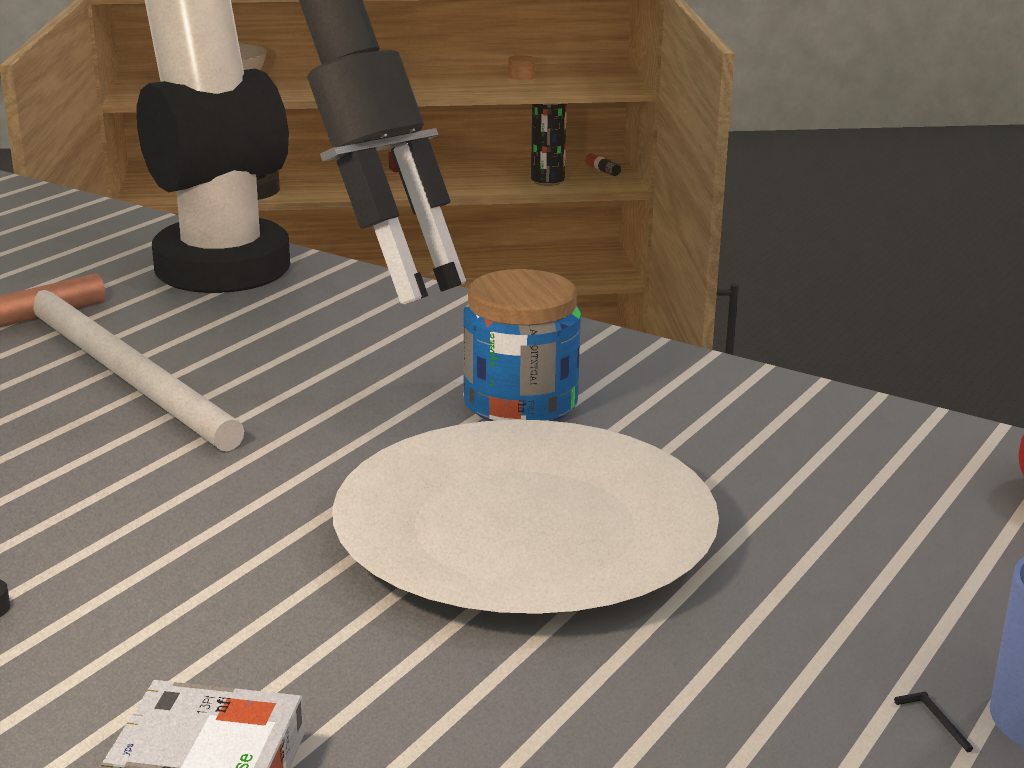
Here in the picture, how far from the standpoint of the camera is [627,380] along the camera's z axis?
1.21 meters

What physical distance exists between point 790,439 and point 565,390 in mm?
173

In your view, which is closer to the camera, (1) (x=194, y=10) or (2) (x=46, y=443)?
(2) (x=46, y=443)

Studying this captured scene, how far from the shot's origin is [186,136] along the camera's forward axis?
130.4cm

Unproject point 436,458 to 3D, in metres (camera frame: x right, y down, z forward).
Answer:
(-0.054, 0.053, 1.056)

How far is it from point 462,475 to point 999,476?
0.39m

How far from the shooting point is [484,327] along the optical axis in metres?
1.10

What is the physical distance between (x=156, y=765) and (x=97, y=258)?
81.5 centimetres

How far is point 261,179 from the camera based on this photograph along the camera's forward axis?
7.353 feet

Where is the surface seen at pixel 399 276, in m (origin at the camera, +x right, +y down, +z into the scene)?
(-0.082, -0.078, 1.084)

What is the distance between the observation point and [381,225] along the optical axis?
1081 mm

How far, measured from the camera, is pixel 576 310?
1.13 m

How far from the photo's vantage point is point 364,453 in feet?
3.57

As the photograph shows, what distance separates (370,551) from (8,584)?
225 millimetres

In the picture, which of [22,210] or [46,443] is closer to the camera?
[46,443]

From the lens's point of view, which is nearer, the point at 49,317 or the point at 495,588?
the point at 495,588

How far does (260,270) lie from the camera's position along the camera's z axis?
137.6 cm

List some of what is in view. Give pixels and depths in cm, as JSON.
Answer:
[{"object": "jar", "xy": [521, 346], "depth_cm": 109.5}, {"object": "hammer", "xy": [118, 354], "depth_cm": 118.6}]
